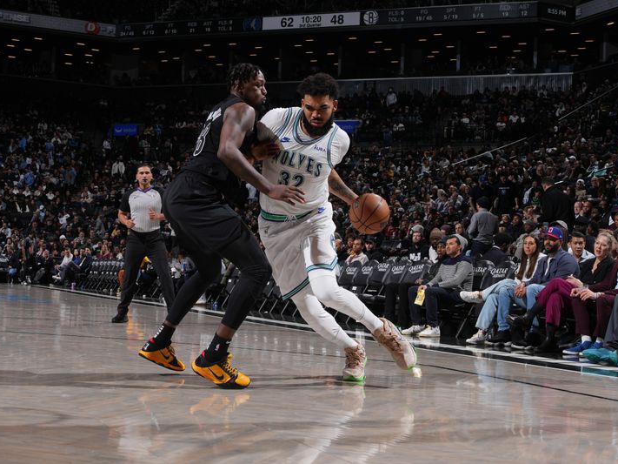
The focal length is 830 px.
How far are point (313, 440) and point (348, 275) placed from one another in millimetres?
9283

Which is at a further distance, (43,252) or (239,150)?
(43,252)

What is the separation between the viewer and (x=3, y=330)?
315 inches

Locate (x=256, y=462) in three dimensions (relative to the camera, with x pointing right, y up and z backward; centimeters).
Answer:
(-18, -81, -292)

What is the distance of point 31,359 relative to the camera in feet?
18.7

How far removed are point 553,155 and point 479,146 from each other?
822 cm

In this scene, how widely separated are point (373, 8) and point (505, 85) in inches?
261

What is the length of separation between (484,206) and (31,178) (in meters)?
24.7

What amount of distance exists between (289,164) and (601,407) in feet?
7.60

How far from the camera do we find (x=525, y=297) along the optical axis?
28.8 ft

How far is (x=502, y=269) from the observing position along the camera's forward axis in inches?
386

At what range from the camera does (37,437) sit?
125 inches

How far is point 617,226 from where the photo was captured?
1058cm

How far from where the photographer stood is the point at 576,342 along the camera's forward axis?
8393 mm

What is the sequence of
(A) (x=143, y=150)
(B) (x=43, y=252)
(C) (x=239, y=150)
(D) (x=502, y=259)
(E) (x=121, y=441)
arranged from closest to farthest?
(E) (x=121, y=441)
(C) (x=239, y=150)
(D) (x=502, y=259)
(B) (x=43, y=252)
(A) (x=143, y=150)

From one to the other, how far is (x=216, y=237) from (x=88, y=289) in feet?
60.7

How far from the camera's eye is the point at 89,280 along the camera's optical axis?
23113 millimetres

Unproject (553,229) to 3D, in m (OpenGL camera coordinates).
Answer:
(2.54, 0.03, -8.70)

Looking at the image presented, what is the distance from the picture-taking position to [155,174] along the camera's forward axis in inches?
1334

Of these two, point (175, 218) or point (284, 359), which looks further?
point (284, 359)

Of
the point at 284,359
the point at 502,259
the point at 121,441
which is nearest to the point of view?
the point at 121,441

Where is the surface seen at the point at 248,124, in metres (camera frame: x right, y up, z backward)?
(-0.35, 0.62, -4.85)

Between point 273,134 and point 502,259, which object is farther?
point 502,259
